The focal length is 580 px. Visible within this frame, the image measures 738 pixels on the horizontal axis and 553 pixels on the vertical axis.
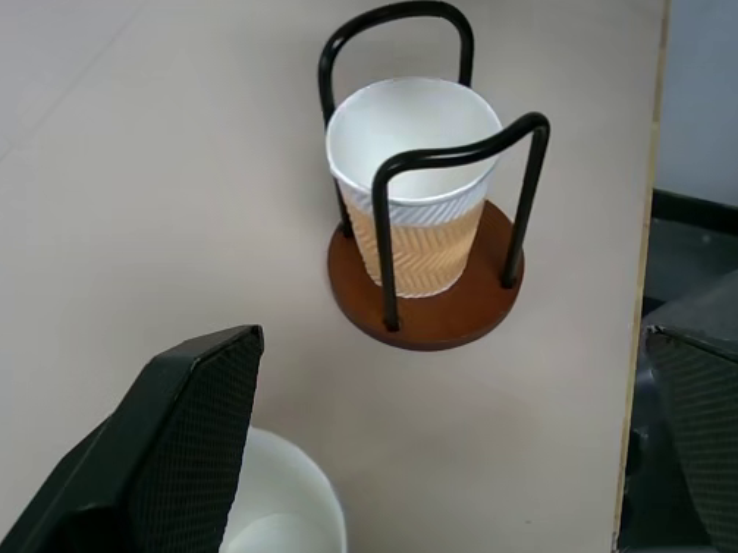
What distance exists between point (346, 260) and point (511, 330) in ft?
0.31

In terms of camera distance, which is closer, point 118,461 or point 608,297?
point 118,461

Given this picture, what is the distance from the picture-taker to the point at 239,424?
0.09m

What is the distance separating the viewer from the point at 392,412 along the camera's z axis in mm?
281

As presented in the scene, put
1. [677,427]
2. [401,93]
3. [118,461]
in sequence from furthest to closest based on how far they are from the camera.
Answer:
[401,93], [677,427], [118,461]

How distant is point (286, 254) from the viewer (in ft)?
1.09

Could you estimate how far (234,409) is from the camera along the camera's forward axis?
0.296ft

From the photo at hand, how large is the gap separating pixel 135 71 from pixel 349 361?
0.28 m

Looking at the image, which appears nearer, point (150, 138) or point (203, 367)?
point (203, 367)

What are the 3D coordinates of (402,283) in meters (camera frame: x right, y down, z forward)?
(0.017, 0.004, 0.288)

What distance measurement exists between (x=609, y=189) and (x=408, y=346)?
0.16 m

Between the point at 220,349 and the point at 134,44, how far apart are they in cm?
42.4

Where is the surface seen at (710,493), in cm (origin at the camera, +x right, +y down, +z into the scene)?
(5.1, 3.2, 8.2)

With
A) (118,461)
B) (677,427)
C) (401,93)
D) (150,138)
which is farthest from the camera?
(150,138)

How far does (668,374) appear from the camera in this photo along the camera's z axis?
0.10 metres

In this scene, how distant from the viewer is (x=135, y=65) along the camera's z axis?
1.401 ft

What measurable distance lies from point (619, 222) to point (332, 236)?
0.541 ft

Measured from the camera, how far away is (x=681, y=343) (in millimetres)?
92

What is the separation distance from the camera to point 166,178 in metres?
0.37

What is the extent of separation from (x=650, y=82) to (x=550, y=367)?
22.5 centimetres

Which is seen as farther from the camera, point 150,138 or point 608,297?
point 150,138

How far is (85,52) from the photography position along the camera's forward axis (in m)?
0.44

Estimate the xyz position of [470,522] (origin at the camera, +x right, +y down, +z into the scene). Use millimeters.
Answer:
(45, 110, 251)
